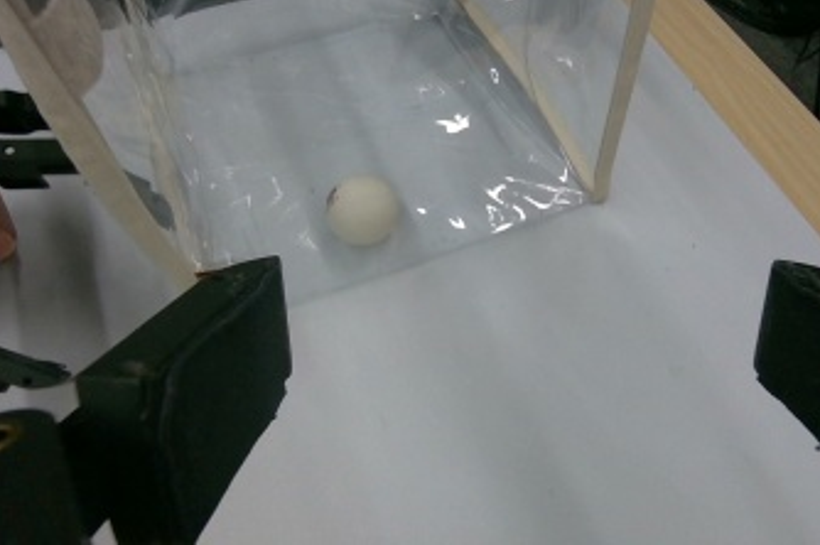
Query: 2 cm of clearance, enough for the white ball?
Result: No
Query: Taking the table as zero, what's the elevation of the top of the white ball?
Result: Roughly 3.7 cm
